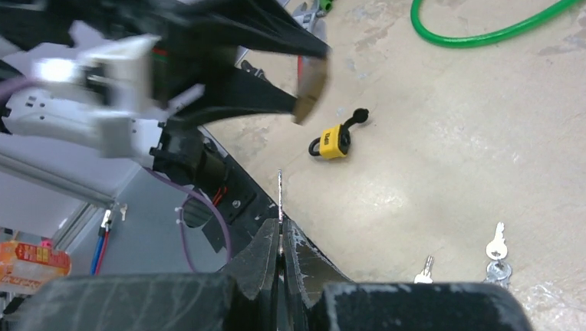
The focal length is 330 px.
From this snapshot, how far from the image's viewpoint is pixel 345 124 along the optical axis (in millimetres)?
512

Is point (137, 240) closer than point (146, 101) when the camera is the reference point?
No

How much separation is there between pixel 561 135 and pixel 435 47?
0.690ft

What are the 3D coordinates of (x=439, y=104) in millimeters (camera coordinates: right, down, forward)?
(198, -82, 453)

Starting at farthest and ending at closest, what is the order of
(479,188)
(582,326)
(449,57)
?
(449,57) > (479,188) > (582,326)

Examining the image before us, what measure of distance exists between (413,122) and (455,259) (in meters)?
0.19

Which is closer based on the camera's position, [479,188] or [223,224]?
[479,188]

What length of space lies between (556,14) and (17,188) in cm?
114.7

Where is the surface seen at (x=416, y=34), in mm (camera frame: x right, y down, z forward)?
(193, -205, 526)

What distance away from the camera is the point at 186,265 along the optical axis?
1.872 ft

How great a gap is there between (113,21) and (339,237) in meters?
0.35

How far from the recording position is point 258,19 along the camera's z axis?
0.843ft

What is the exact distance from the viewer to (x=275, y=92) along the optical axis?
31.2cm

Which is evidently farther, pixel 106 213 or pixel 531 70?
pixel 106 213

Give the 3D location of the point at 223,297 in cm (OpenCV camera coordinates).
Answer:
(-0.7, 1.3, 3.3)

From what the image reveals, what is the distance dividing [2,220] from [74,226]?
0.23 metres

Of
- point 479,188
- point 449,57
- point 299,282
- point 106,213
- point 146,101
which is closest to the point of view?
point 299,282

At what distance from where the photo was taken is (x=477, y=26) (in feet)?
1.55

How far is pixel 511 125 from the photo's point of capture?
39.3 centimetres

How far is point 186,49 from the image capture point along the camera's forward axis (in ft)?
0.71

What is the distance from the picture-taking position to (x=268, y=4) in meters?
0.27

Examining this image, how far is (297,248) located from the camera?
10.4 cm

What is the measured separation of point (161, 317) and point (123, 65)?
0.695 ft
